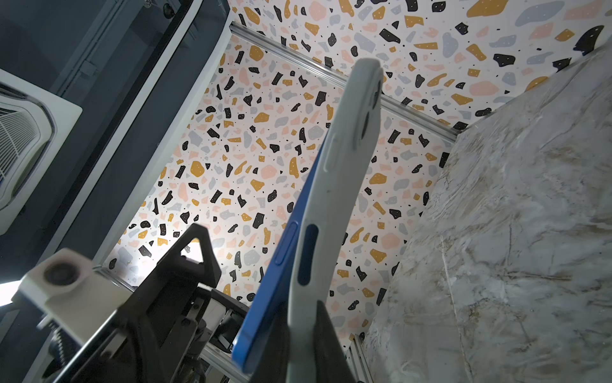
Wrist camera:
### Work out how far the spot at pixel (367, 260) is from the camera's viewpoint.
75 cm

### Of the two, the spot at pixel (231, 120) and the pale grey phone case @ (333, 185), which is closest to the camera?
the pale grey phone case @ (333, 185)

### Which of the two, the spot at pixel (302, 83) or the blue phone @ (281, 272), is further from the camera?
the spot at pixel (302, 83)

